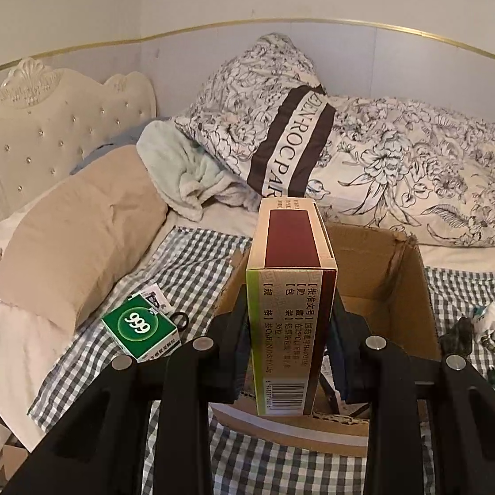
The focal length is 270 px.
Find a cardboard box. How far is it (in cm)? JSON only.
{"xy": [291, 268], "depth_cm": 8.4}
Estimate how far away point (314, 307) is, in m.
0.09
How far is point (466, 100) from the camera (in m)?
0.97
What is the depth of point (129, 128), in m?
1.22
